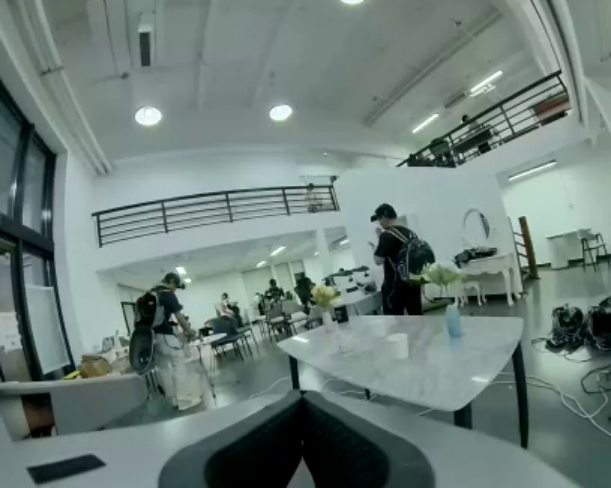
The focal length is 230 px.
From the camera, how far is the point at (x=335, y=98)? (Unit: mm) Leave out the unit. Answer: 5168
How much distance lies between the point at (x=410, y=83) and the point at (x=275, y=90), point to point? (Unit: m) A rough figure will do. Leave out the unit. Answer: 3.22
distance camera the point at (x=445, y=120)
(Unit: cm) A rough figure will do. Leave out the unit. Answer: 547
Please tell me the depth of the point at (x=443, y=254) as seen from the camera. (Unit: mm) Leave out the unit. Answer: 3320
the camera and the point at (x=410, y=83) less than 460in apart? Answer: Yep
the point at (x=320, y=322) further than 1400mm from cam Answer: Yep
